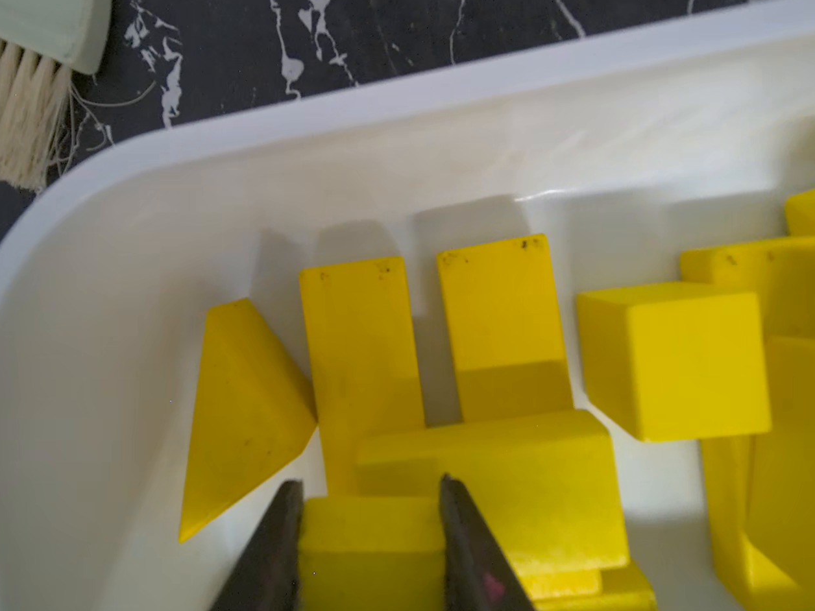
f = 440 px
<question>Give me the side offset to the white tub @ (766, 85), measured from the fingertips. Report lengths in cm. Roughly is fine. Reply in plain English.</question>
<answer>Approximately 7 centimeters right.</answer>
<question>Up-down offset from the TCP line to the white tub @ (766, 85), per the wrist camera, in cm? Roughly is fine. Reply in plain English.</question>
<answer>Just 8 centimeters up.</answer>
<question>What is the two-direction offset between the gripper axis and the ridged yellow block @ (355, 296), in cm? Roughly is fine. Reply in plain English.</question>
<answer>Move 1 centimeter left and 3 centimeters up.</answer>
<question>Find the distance between the ridged yellow block @ (355, 296) and the camera. Report lengths in cm. Roughly is fine. Reply in plain English.</question>
<answer>It's roughly 12 centimeters from the lens.</answer>
<question>Along the direction of approach, how far does the white tub @ (766, 85) lie ahead of the tips, in cm? Roughly is fine. Reply in plain English.</question>
<answer>2 centimeters more.</answer>
